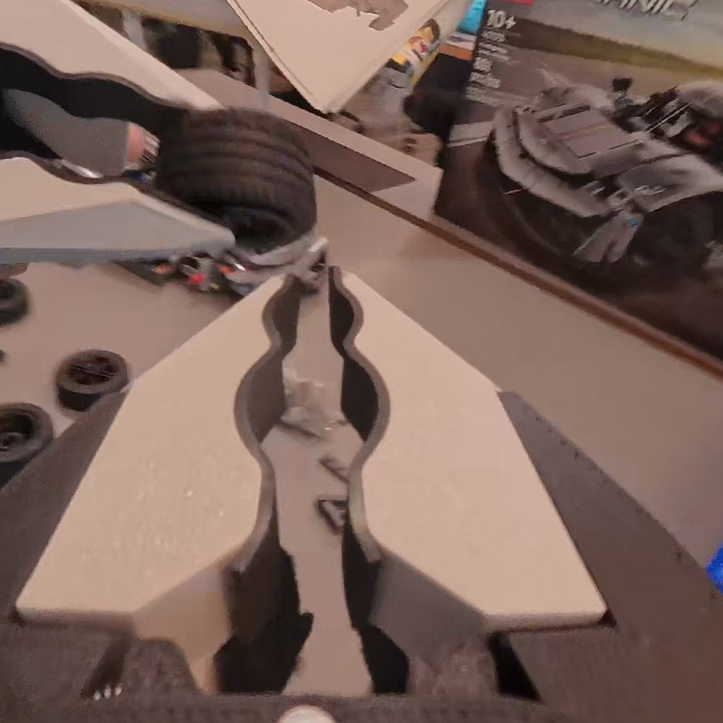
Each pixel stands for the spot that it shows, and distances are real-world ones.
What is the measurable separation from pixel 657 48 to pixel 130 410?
0.515m

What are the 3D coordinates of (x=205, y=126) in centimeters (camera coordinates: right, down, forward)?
(-3.8, -5.6, 13.7)

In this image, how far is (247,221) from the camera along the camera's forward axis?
5.65 inches

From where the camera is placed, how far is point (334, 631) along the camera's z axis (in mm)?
263

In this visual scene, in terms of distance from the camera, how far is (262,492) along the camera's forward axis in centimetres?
7.7

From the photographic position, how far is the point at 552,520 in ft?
0.253

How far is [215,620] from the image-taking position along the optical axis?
7.2cm

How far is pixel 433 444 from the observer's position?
8.7 cm

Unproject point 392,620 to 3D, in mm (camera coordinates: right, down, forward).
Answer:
(3, 32, 77)

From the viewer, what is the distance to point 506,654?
0.065 metres

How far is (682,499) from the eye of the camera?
0.372 meters

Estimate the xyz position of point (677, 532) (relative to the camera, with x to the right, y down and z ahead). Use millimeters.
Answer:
(171, 94, 350)

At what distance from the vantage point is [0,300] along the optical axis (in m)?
0.380
